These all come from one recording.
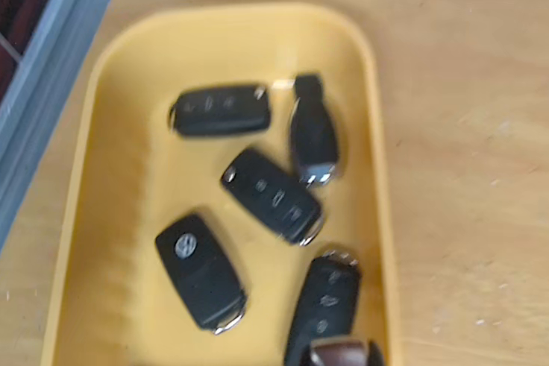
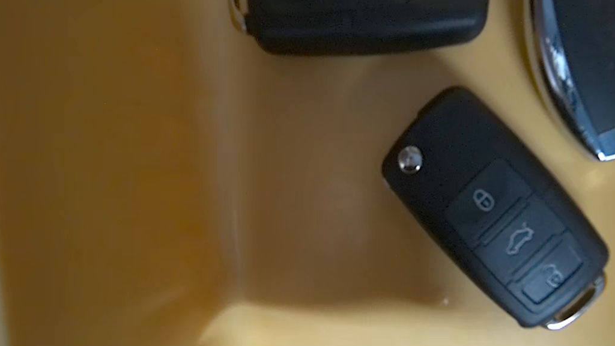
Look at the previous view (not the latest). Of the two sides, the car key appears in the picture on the left.
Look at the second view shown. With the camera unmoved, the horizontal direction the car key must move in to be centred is left.
